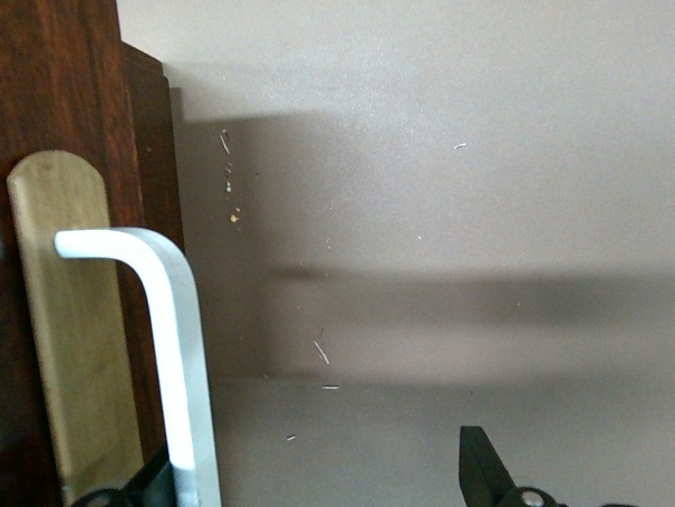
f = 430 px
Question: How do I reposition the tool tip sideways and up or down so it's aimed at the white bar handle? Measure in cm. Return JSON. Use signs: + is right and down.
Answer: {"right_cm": -4.5, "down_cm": -7.0}

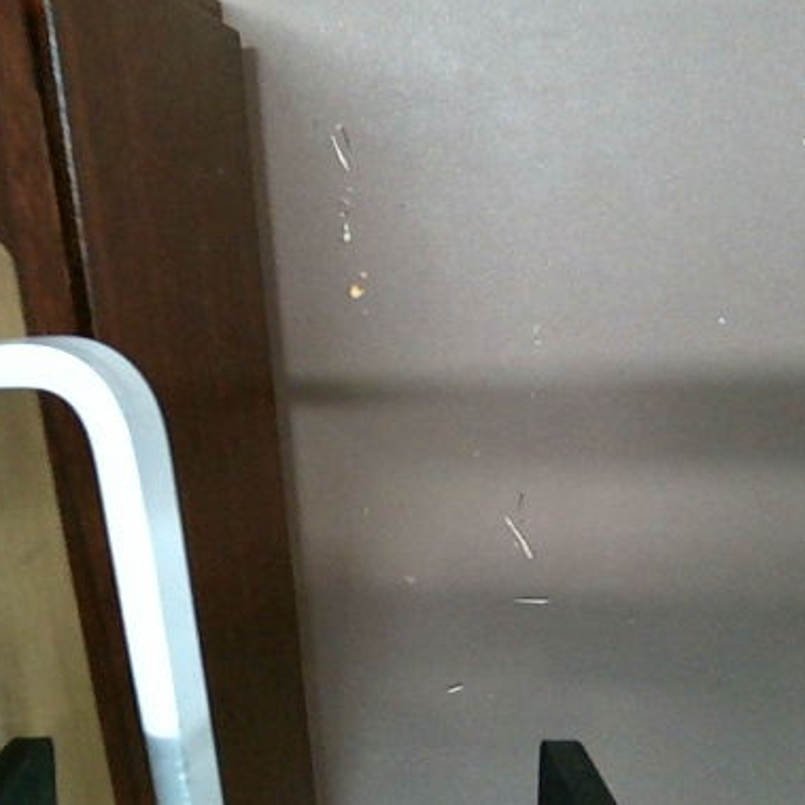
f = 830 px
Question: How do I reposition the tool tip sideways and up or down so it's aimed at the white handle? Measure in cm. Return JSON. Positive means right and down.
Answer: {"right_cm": -3.4, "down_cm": -7.7}

